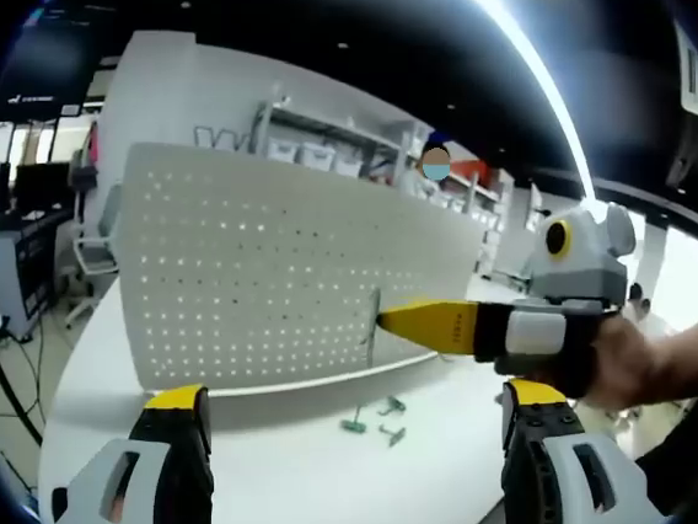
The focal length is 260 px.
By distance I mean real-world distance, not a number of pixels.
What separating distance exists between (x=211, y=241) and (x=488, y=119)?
382.2 cm

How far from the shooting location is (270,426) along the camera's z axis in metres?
0.332

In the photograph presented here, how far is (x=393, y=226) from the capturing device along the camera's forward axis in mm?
437

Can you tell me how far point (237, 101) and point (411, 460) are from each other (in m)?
2.998

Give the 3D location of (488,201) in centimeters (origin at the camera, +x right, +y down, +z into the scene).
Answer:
(236.8, -104.3, 391.6)

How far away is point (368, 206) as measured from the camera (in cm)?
39.7

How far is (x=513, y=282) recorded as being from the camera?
1942 millimetres

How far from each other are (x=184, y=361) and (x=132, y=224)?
0.210 metres

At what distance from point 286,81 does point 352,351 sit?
294.4 centimetres

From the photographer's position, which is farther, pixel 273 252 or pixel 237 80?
pixel 237 80

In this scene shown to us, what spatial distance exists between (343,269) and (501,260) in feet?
16.490

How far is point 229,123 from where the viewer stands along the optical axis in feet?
7.301

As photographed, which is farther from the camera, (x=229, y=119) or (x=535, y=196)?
(x=229, y=119)

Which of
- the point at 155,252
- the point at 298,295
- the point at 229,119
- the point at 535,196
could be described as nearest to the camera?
the point at 155,252

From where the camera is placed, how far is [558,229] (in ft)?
0.449

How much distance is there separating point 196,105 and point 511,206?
5.471m

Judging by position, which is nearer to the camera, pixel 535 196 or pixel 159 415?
pixel 159 415

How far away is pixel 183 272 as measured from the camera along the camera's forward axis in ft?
0.939

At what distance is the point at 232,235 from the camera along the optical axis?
0.307 m

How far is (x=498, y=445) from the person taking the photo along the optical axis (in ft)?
1.093

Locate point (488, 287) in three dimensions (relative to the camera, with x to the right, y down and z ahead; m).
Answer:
(1.006, 0.180, 1.692)

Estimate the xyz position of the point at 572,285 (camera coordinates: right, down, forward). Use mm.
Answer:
(141, 15, 120)

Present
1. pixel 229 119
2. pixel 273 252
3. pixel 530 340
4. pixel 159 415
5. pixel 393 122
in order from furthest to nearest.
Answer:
pixel 393 122
pixel 229 119
pixel 273 252
pixel 530 340
pixel 159 415
